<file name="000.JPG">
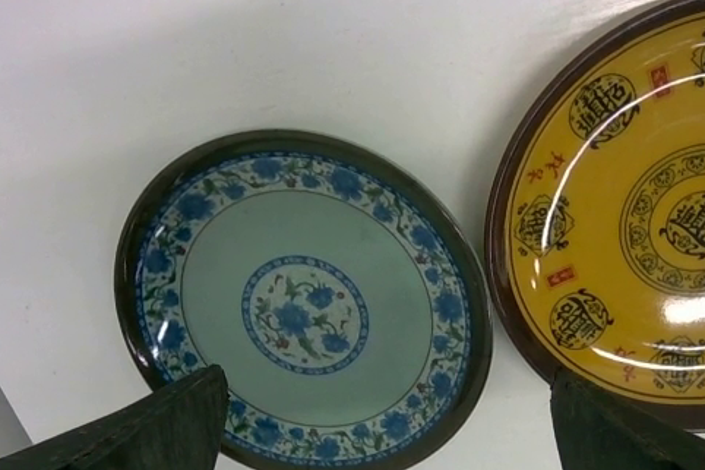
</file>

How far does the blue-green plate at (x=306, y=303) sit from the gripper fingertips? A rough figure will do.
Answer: 9 cm.
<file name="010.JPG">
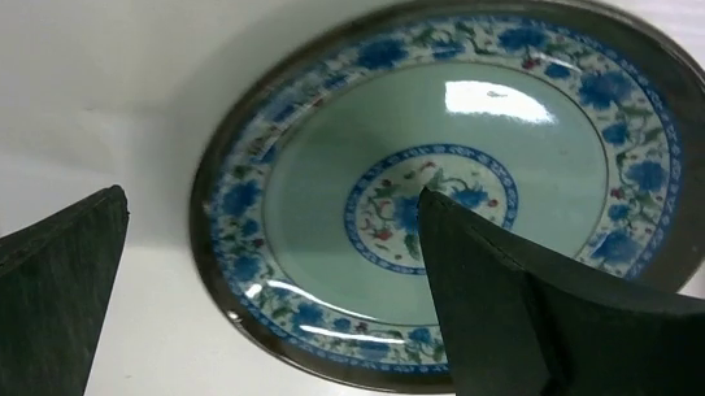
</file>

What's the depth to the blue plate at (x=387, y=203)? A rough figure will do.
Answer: 16 cm.
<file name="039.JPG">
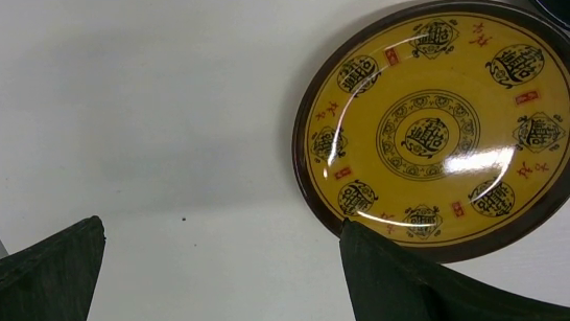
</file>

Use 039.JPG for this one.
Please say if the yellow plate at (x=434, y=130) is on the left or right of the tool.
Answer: Right.
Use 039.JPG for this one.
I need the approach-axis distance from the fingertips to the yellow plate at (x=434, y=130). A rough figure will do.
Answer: 8 cm.
